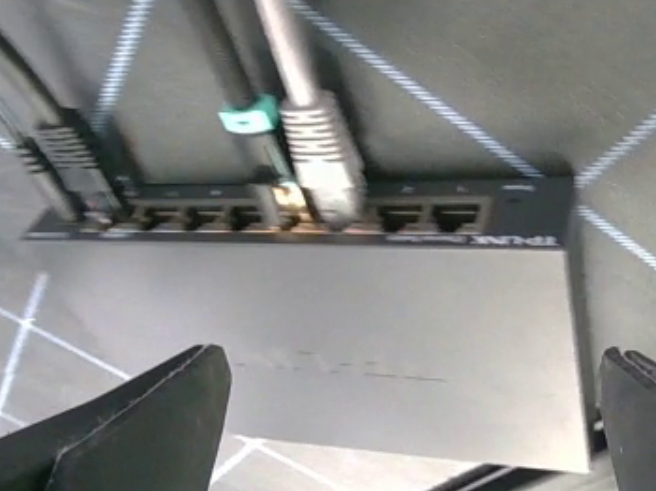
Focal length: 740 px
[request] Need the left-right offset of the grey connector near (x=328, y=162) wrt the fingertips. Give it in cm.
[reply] Left 2.0 centimetres.
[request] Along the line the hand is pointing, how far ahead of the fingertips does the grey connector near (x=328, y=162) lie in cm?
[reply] Approximately 4.9 centimetres.
